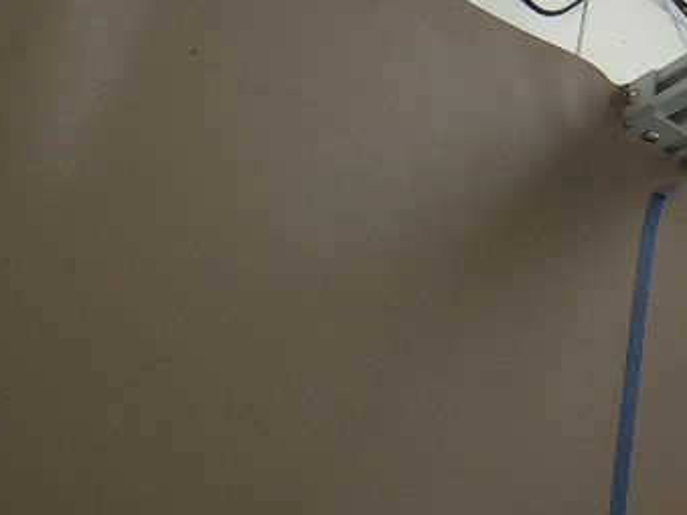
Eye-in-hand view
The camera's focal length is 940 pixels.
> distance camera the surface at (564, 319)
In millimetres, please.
497
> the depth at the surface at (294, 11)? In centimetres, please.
47.5
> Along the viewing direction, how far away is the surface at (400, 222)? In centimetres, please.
46.6
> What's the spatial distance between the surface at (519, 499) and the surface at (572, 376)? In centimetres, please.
7.3
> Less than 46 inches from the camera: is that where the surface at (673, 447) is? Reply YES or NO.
YES
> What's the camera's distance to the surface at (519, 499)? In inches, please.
17.7
